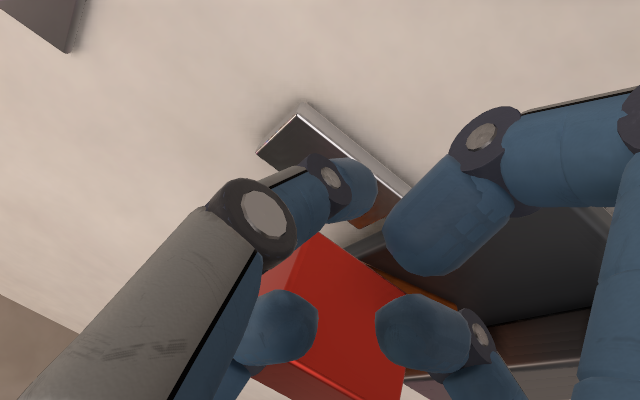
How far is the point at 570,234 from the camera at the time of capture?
1.231 feet

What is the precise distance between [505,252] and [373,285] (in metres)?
0.145

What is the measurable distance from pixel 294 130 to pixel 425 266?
31.8 cm

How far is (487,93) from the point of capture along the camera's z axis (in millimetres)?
334

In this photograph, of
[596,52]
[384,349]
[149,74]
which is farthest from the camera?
[149,74]

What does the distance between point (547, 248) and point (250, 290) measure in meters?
0.389

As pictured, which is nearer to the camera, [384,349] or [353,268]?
[384,349]

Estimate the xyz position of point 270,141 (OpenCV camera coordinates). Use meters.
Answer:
(-0.046, -0.054, 0.416)

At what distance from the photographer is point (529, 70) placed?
0.311 metres

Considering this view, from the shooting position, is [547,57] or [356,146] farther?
[356,146]

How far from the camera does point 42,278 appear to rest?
40.74 inches

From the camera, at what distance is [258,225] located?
80 millimetres

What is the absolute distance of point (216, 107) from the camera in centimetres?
43.3

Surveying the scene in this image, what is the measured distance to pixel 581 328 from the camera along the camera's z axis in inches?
16.87

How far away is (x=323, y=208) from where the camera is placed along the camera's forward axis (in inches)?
4.12

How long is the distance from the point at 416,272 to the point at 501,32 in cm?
26.0

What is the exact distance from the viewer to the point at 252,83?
1.299 feet

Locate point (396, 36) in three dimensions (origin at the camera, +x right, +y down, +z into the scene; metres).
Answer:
(0.055, -0.117, 0.322)

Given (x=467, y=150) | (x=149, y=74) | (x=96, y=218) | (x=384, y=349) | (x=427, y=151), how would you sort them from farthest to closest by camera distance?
(x=96, y=218)
(x=149, y=74)
(x=427, y=151)
(x=384, y=349)
(x=467, y=150)

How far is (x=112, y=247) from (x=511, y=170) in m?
0.799

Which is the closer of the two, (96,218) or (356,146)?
(356,146)

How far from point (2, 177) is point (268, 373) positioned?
60.5 centimetres

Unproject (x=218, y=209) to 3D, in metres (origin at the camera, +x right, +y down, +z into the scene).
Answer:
(-0.018, 0.002, 0.078)
